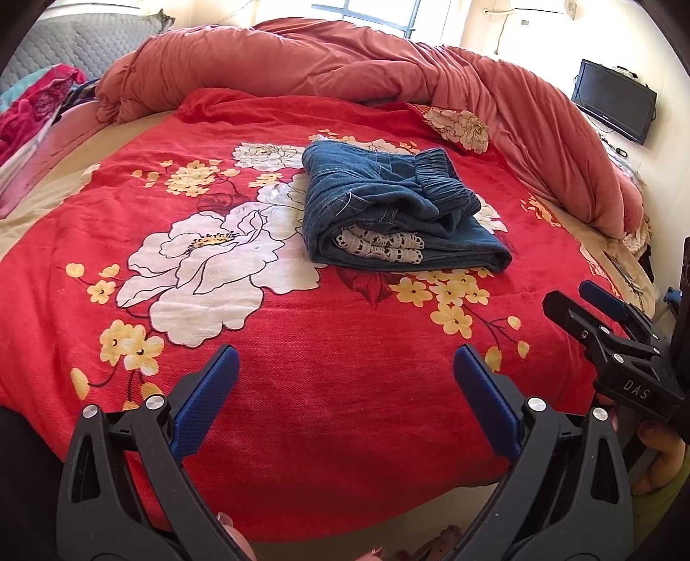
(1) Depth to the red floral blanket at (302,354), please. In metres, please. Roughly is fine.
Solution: 0.12 m.
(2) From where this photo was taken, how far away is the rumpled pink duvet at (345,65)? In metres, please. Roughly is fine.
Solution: 0.49 m.
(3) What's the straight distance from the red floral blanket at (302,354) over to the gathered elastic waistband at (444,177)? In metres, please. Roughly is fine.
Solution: 0.18 m.
